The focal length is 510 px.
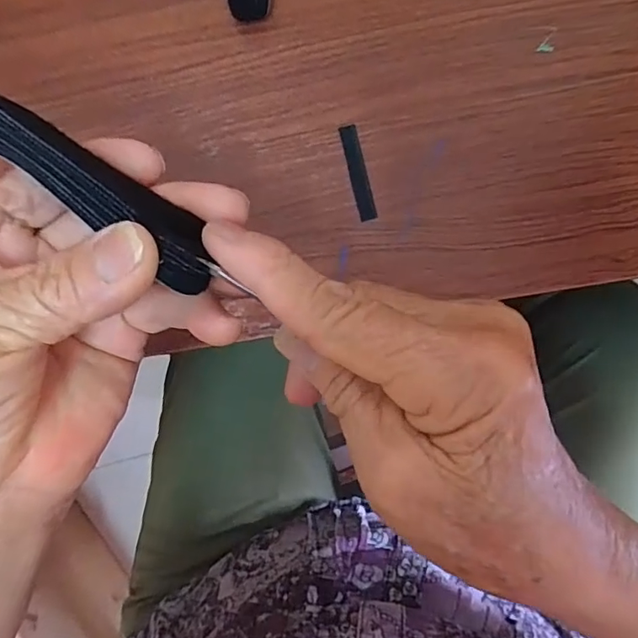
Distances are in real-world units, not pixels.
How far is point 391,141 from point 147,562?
344 mm

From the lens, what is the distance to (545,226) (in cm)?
28.0

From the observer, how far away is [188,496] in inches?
14.69

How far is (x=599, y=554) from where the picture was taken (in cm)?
14.7

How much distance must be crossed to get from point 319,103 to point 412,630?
0.917 feet

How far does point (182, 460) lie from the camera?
38.0 cm

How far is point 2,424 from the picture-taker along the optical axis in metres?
0.144

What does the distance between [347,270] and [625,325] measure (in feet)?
0.866

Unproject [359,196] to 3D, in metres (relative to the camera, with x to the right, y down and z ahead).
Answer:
(0.023, -0.068, 0.284)

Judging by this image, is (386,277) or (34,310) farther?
(386,277)

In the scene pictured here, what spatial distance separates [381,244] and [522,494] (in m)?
0.176

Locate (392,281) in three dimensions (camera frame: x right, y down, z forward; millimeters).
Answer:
(41, -21, 280)

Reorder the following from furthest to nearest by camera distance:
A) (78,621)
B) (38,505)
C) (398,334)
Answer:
(78,621), (38,505), (398,334)

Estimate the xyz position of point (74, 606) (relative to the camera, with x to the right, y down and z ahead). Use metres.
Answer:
(-0.308, 0.362, 0.640)

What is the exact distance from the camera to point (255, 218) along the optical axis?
27.8 cm

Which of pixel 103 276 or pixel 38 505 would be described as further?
pixel 38 505

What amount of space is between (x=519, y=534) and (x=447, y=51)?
0.861 feet

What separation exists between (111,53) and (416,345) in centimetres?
27.4

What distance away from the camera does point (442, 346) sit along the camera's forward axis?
126mm

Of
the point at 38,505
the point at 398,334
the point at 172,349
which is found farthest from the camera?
the point at 172,349

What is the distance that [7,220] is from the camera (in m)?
0.163

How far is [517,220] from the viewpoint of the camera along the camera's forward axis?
28.0cm

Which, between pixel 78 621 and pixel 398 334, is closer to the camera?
pixel 398 334
